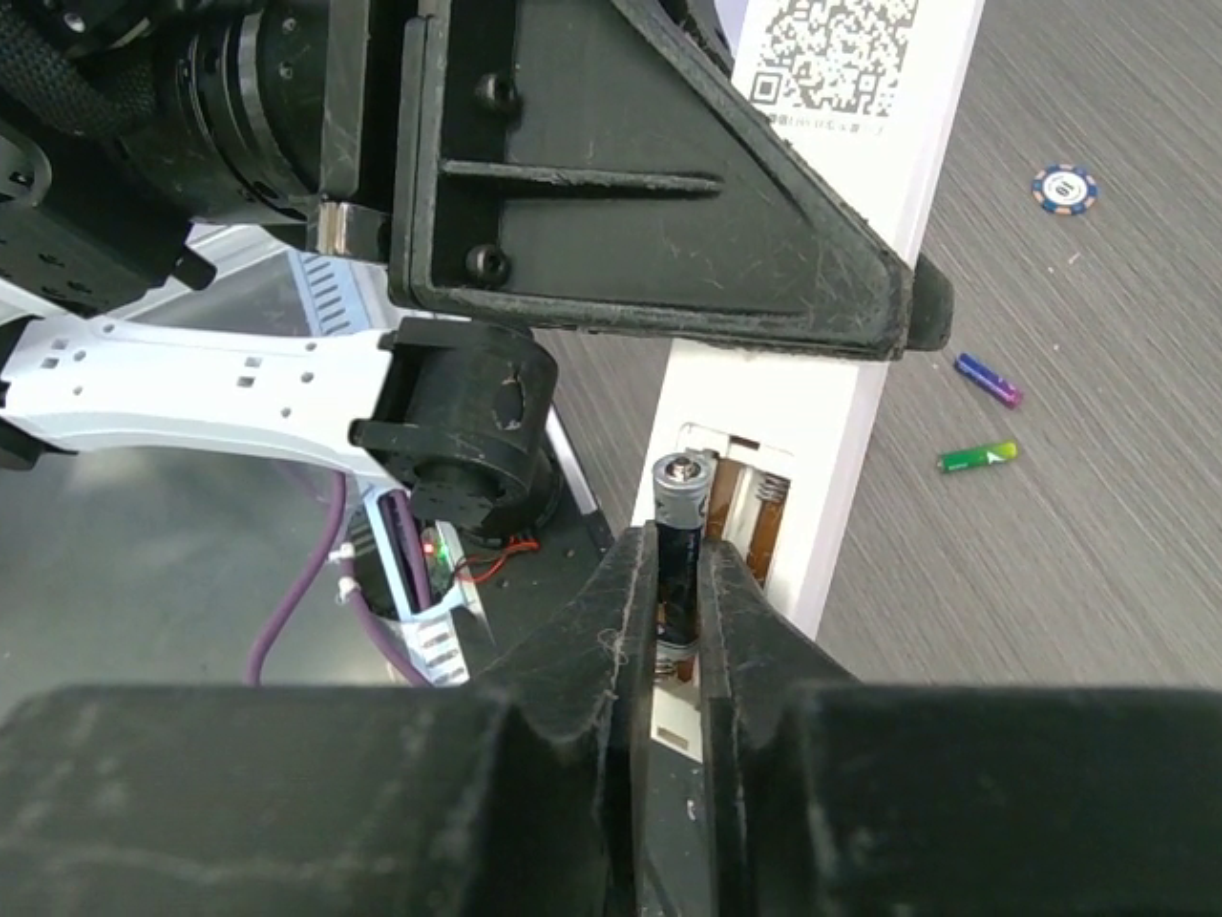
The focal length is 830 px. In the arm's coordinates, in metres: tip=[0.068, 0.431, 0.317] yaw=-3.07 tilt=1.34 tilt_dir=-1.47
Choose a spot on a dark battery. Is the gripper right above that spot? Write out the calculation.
Dark battery: pixel (680, 501)
Where the gripper would land: (677, 554)
Offset right in the picture ≈ 0.002 m
Offset up in the picture ≈ 0.004 m
Picture right, in the arm's axes = (cos(yaw), sin(yaw)) = (cos(-3.07), sin(-3.07)) = (-0.997, -0.072)
Picture up, in the arm's axes = (-sin(yaw), cos(yaw)) = (0.072, -0.997)
Move = offset right × picture right + offset up × picture up = 0.002 × (-0.997, -0.072) + 0.004 × (0.072, -0.997) = (-0.002, -0.004) m
New position = tip + move = (0.068, 0.431) + (-0.002, -0.004) = (0.066, 0.427) m
Length of the move = √((-0.002)² + (-0.004)²) = 0.004 m
Lined up (within 0.02 m)? 0.004 < 0.02, so yes
